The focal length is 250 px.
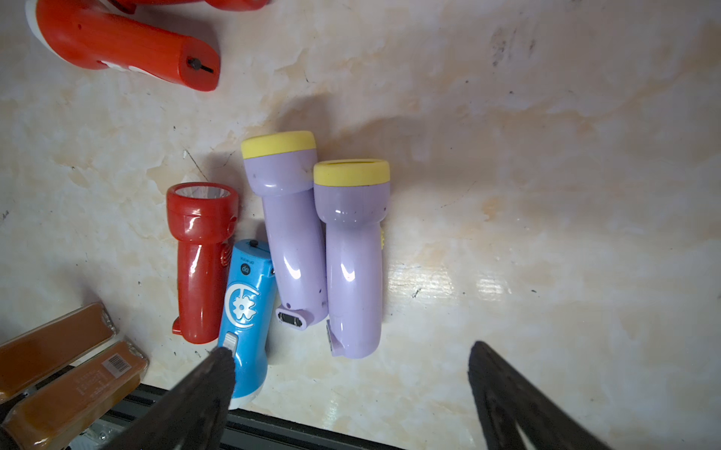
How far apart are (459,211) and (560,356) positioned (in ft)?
0.364

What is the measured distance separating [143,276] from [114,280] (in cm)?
4.5

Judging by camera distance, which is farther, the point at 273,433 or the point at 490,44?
the point at 273,433

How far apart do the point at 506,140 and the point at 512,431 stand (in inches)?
5.26

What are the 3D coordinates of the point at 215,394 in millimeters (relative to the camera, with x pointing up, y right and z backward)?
(-53, -43, -80)

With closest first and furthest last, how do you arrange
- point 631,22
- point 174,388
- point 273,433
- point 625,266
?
1. point 174,388
2. point 631,22
3. point 625,266
4. point 273,433

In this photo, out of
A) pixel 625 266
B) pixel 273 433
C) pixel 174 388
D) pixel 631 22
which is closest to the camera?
pixel 174 388

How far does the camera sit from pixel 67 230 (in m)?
0.275

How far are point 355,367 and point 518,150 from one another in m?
0.190

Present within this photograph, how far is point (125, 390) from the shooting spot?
26.6cm

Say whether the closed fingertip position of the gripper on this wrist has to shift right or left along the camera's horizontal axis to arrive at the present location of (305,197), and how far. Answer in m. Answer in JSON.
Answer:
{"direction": "left", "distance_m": 0.030}

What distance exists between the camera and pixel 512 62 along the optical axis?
142mm

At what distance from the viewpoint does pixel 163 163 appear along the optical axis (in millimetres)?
221

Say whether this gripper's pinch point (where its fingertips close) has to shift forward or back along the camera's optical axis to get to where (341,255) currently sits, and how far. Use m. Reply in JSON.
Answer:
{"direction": "forward", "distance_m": 0.058}

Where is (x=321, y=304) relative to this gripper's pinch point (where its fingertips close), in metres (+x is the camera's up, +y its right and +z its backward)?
(-0.006, -0.021, -0.078)

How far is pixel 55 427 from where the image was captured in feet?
0.687

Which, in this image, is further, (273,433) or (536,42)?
(273,433)

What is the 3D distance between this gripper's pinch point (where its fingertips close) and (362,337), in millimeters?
71

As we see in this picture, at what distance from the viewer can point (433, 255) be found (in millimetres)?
174

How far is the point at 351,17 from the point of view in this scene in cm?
15.9

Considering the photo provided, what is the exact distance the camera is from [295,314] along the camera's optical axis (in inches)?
6.56

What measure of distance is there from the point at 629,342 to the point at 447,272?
0.110 meters

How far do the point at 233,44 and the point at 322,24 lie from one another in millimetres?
70

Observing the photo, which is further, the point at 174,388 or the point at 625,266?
the point at 625,266

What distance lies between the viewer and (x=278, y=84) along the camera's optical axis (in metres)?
0.180

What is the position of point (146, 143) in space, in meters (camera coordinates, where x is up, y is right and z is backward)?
(0.060, -0.180, -0.222)

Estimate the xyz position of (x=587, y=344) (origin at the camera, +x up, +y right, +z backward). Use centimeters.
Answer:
(-7.5, 14.9, -15.9)
